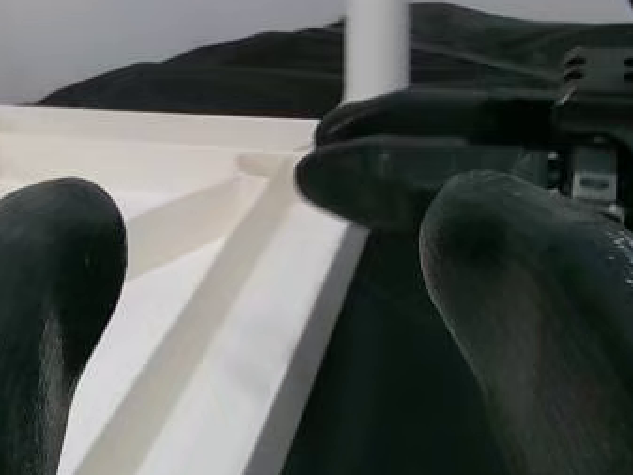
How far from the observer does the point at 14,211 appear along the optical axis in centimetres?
8.4

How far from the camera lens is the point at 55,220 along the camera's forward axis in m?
0.083

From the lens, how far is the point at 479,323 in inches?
3.73

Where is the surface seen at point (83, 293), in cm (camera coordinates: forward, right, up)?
(8.3, -2.6, -0.6)

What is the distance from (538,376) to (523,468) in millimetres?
10

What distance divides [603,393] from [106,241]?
0.180ft

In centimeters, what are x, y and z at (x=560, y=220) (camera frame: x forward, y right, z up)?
(8.1, 2.4, 0.2)

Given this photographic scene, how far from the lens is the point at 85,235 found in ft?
0.281

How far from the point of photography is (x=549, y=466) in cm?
7.9

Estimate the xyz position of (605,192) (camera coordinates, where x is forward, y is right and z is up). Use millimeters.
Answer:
(201, 71, 12)

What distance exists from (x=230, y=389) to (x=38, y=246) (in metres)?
0.210

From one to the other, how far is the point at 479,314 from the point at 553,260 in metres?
0.019

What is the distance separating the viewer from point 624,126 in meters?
0.199

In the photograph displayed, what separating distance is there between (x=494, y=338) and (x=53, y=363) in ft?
0.159

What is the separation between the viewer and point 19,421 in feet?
0.204

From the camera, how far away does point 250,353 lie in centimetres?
29.5

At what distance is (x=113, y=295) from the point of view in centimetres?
9.5
